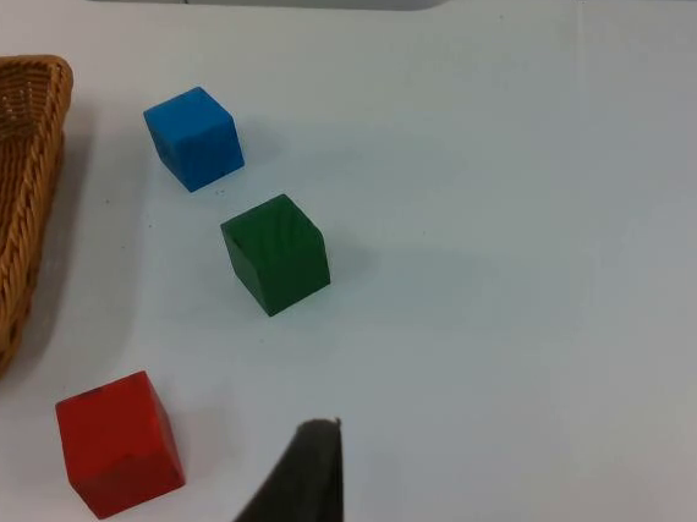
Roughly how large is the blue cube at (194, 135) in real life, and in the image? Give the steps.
True size ≈ 6.7 cm
Edges: (177, 97), (215, 179)
Size in the image = √((215 − 177)² + (179 − 97)²) = 90 px
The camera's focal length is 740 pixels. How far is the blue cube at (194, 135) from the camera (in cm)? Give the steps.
Depth = focal length × true size / size in the image = 740 × 6.7 / 90 = 55.1 cm
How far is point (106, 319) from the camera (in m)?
0.50
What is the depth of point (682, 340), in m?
0.47
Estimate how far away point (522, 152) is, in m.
0.59
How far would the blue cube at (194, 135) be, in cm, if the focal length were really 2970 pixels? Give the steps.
Depth = focal length × true size / size in the image = 2970 × 6.7 / 90 = 221.1 cm
